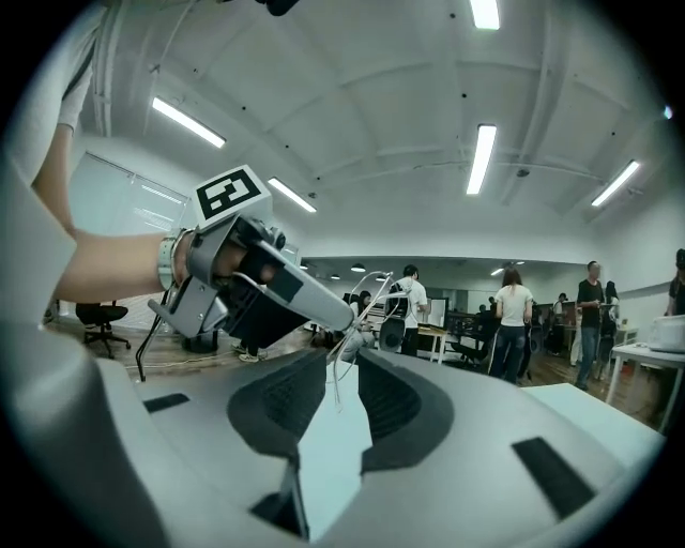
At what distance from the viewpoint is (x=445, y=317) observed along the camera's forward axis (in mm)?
1840

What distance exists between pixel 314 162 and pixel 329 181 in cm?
54.3

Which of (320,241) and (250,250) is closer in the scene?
(250,250)

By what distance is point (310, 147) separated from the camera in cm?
236.2

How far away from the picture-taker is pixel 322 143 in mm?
2291

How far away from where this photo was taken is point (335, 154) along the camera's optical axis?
97.97 inches

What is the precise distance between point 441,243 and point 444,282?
2.582 m

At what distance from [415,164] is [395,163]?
14.15 inches

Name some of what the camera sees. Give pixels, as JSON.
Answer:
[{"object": "glasses", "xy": [369, 305]}]

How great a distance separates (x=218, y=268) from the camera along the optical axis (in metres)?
0.115

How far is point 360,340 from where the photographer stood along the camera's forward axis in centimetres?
238.1

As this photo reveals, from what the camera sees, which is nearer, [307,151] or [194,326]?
[194,326]

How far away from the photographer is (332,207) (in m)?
3.999

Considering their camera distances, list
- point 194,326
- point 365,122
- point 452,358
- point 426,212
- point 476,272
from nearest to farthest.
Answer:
point 194,326 < point 365,122 < point 452,358 < point 426,212 < point 476,272

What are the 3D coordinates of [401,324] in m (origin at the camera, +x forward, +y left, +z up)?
(1.813, -0.724, -0.636)

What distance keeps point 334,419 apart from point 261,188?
0.508 m

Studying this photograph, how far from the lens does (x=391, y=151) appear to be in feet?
7.323

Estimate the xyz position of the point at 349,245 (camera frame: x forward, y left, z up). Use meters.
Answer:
(3.951, -0.203, 0.641)
